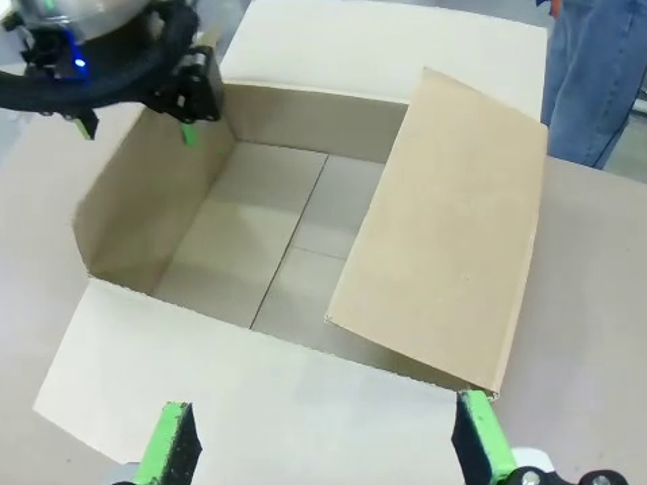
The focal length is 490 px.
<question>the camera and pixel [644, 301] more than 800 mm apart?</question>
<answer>No.</answer>
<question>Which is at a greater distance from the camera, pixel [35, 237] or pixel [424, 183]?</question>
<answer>pixel [35, 237]</answer>
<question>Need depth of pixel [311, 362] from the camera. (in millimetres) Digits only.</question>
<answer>330</answer>
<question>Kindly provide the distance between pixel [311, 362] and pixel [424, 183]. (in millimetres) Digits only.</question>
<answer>152</answer>
